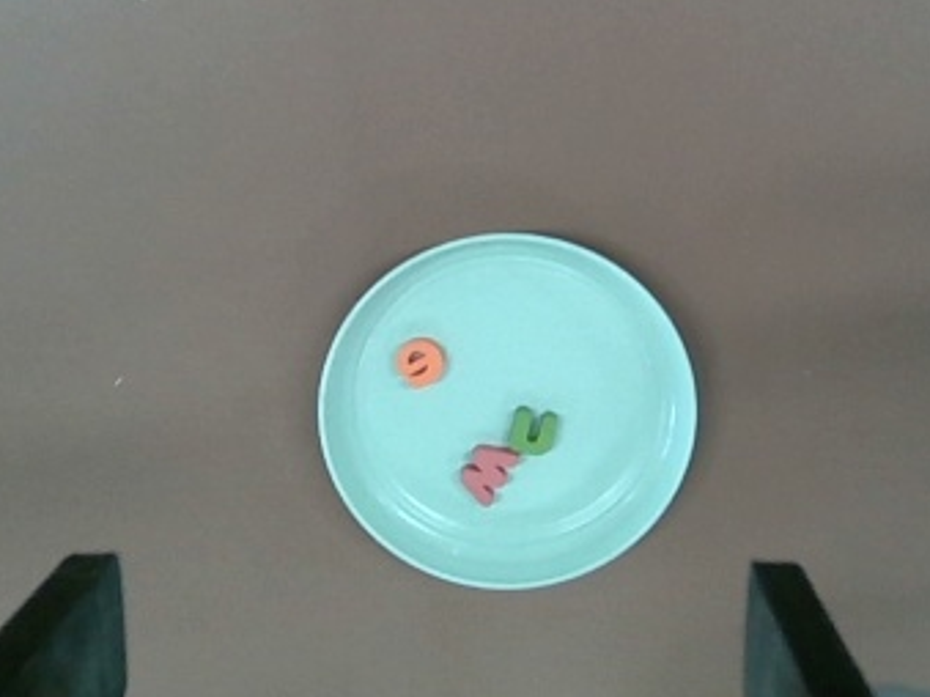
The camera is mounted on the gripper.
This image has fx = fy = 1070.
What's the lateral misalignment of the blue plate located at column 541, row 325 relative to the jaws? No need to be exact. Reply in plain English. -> 3 centimeters right to line up with the blue plate.
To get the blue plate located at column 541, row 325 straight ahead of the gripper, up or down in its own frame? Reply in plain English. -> For pointing at the blue plate located at column 541, row 325, the required vertical shift in the gripper's frame is down.
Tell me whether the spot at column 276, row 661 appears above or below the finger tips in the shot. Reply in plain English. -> The spot at column 276, row 661 appears below the finger tips in the shot.
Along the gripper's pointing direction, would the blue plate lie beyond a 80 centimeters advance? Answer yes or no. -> No.
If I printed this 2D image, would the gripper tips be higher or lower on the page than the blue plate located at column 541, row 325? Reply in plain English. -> The gripper tips are lower in the 2D image.
